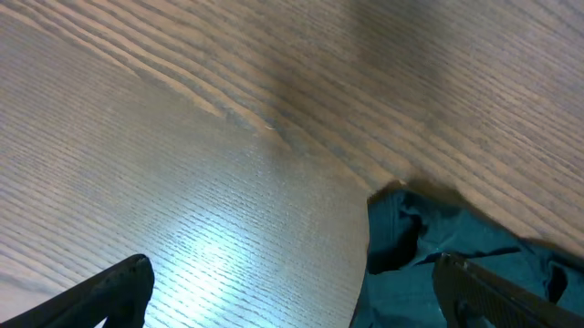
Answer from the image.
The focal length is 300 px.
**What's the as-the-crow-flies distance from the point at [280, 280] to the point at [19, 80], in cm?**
approx 26.2cm

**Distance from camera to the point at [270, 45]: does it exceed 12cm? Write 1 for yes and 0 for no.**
1

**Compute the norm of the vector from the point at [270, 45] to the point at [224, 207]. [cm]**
About 13.7cm apart.

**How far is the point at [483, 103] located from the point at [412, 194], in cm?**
My estimate is 10.1cm.

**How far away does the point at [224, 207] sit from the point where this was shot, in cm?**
24.1cm, roughly.

